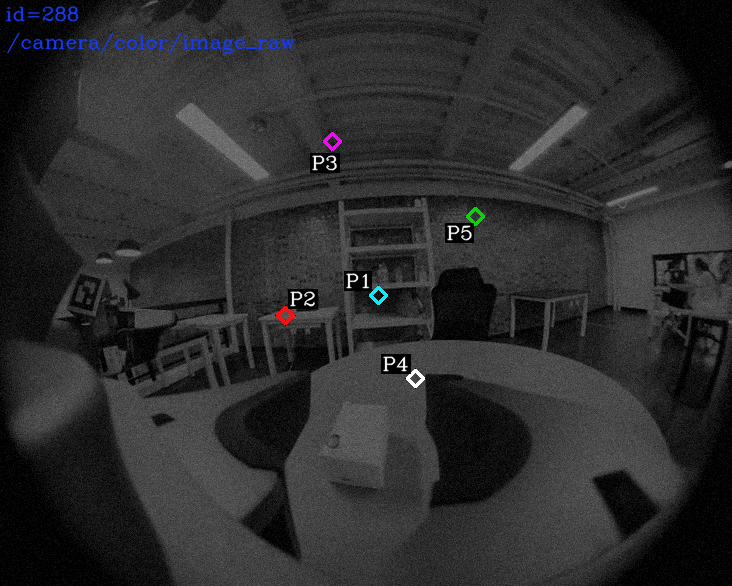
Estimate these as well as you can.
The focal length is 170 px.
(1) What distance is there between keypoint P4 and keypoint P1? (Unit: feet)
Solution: Around 6.1 feet, point to point.
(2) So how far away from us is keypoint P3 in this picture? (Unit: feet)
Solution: Close to 5.9 feet.
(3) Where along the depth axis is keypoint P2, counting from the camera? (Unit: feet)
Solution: 6.0 feet, roughly.
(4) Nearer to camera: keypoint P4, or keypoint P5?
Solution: I'd say keypoint P4.
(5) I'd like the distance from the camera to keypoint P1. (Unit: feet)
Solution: I'd say 7.8 feet.
